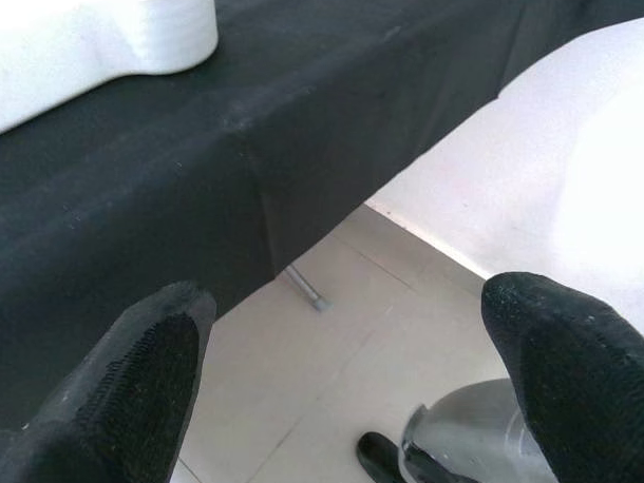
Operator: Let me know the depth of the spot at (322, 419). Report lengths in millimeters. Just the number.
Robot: 811
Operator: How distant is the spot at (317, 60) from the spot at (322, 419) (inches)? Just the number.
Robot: 29.2
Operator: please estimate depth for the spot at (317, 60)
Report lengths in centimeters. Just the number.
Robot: 20.2
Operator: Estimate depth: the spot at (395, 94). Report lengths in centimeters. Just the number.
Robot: 23.8
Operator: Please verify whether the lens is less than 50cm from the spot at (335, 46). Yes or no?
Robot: yes
